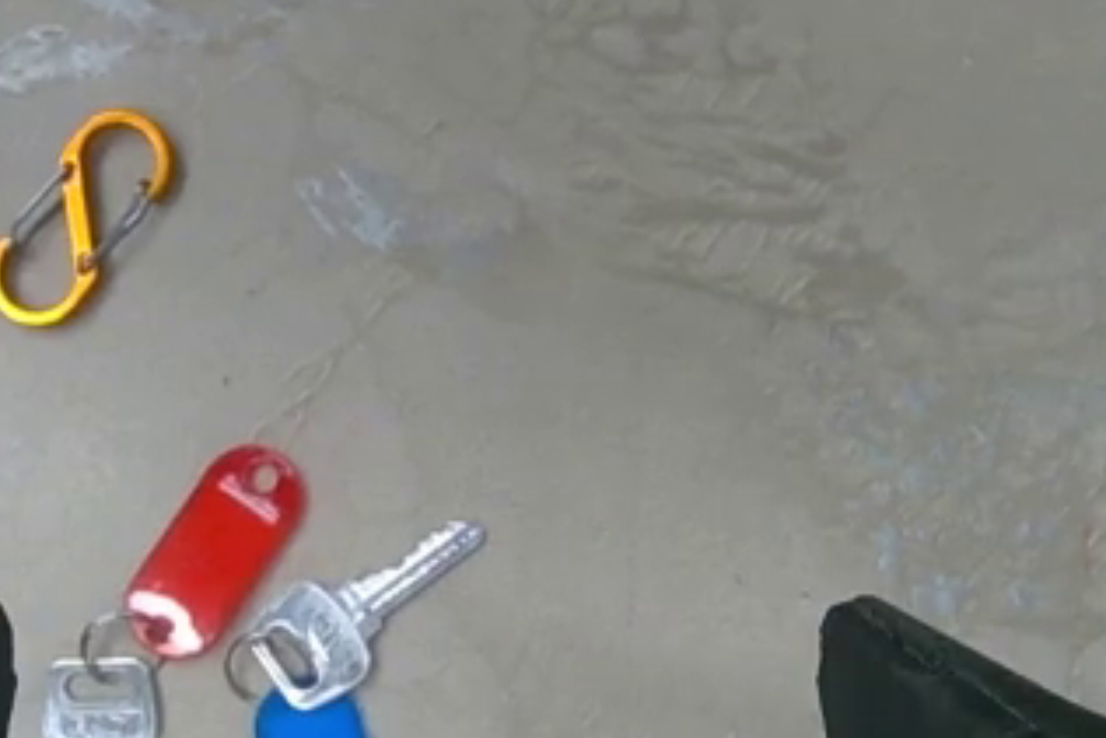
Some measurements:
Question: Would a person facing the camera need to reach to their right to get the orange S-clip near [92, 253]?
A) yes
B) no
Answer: A

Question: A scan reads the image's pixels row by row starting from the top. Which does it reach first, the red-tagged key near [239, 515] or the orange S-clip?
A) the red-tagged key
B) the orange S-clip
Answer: B

